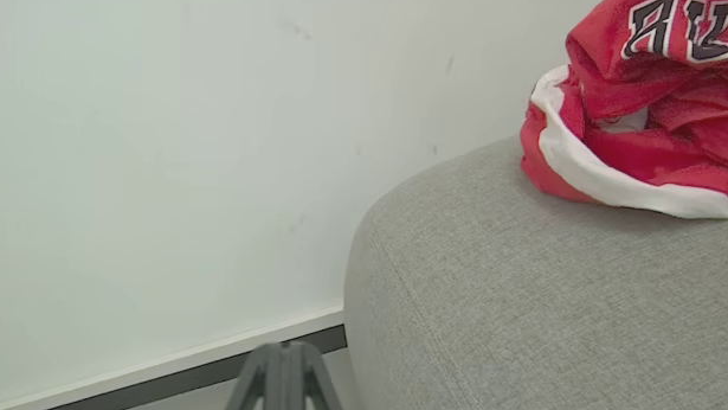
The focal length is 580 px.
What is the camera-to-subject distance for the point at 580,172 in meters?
0.333

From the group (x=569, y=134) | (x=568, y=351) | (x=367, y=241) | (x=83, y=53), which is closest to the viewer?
(x=568, y=351)

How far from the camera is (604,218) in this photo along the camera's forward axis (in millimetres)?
341

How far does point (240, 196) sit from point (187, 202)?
6.7 centimetres

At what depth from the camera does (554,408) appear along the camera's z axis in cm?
25.0

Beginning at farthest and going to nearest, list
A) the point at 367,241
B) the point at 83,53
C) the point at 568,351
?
the point at 83,53 > the point at 367,241 > the point at 568,351

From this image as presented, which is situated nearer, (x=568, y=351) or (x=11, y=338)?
(x=568, y=351)

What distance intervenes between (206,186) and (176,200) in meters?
0.041

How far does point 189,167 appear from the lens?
69.5 cm

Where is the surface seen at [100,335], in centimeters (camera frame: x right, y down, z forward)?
(-37.0, 17.7, 74.9)

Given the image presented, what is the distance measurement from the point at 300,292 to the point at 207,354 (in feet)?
0.537

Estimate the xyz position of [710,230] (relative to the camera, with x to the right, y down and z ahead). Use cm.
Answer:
(16.8, 1.4, 30.2)

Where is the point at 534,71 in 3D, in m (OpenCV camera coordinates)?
(0.195, -0.151, 0.745)

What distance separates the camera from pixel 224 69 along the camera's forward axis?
66.4 centimetres

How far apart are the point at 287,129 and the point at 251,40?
0.104 meters

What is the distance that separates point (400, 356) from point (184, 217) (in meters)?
0.449

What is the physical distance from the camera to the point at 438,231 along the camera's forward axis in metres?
0.402

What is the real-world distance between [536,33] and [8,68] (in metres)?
0.587

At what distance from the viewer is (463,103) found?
0.742 m

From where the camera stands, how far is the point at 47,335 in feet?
2.400

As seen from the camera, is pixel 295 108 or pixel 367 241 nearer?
pixel 367 241

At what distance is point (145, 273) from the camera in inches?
28.75

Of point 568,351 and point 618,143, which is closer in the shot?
point 568,351
